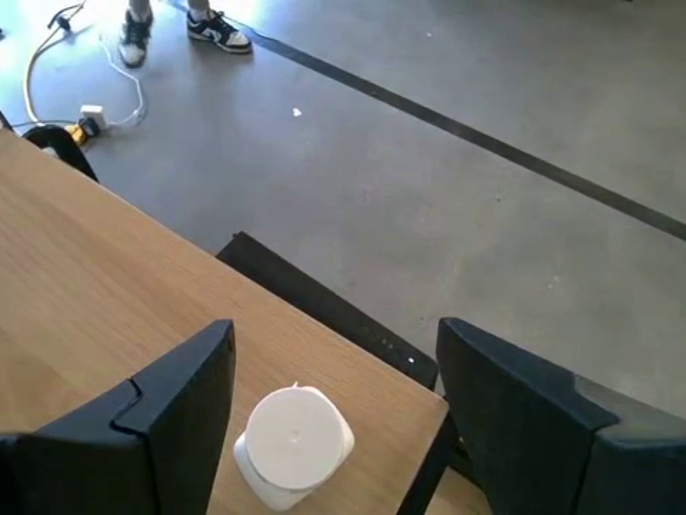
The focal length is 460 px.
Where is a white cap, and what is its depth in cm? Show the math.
Location: (295, 429)
Edge pixels: (259, 474), (331, 402)
Size in the image = √((331 - 259)² + (474 - 402)²) = 102 px
Physical size ≈ 3.9 cm
Depth = focal length · physical size / size in the image = 460 · 3.9 / 102 = 17.6 cm
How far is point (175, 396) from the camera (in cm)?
6.7
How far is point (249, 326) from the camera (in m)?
0.295
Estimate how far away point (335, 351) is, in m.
0.288
